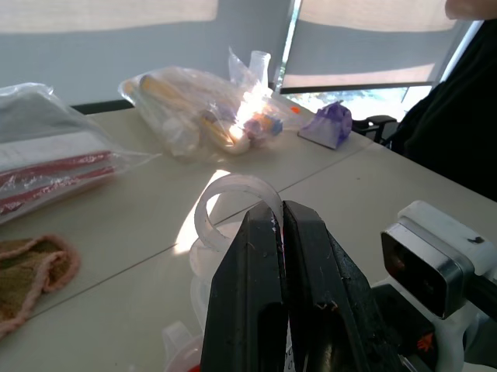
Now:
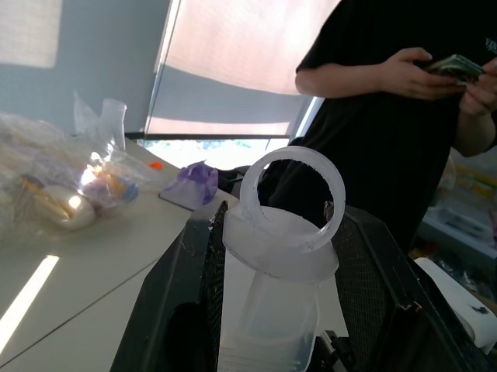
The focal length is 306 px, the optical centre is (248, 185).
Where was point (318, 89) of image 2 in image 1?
[475, 10]
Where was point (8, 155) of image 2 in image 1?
[191, 98]
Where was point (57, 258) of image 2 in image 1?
[226, 172]
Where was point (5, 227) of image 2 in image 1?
[193, 148]
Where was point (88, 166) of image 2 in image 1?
[244, 105]
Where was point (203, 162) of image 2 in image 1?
[338, 103]
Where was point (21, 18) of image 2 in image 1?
out of view
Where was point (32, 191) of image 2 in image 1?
[207, 123]
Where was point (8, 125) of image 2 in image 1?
[187, 77]
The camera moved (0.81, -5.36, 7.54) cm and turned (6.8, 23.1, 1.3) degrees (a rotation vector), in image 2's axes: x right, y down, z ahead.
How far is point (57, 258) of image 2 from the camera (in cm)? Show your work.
In image 1: (226, 172)
Lens distortion: small
Without the rotation = (226, 172) rotated by (-6.8, -23.1, -1.3) degrees = (90, 212)
Shift in y = 212 - 258 = -46 px
Pixels from centre = 212 - 185 = 27 px
Depth = (focal length * move down - pixels from centre * move ahead) / shift = (306 * (-5.36) - 27 * 7.54) / (-46) = (-1640.16 - 203.58) / (-46) = -1843.74 / (-46) = 40.1 cm
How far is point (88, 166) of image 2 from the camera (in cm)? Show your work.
In image 1: (244, 105)
Lens distortion: small
Without the rotation = (244, 105) rotated by (-6.8, -23.1, -1.3) degrees = (113, 139)
Shift in y = 139 - 166 = -27 px
Pixels from centre = 139 - 185 = -46 px
Depth = (focal length * move down - pixels from centre * move ahead) / shift = (306 * (-5.36) - (-46) * 7.54) / (-27) = (-1640.16 - (-346.84)) / (-27) = -1293.32 / (-27) = 47.9 cm
